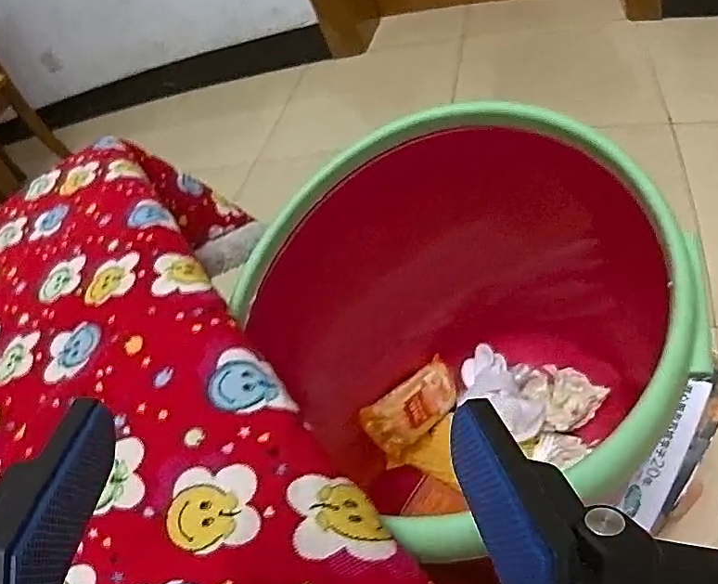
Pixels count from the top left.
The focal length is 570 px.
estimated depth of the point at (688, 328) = 208 millimetres
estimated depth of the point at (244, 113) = 1614 millimetres
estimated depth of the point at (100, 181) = 388 millimetres
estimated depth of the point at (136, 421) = 222 millimetres
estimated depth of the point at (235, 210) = 572 millimetres
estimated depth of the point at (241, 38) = 1673 millimetres
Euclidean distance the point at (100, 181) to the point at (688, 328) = 385 millimetres
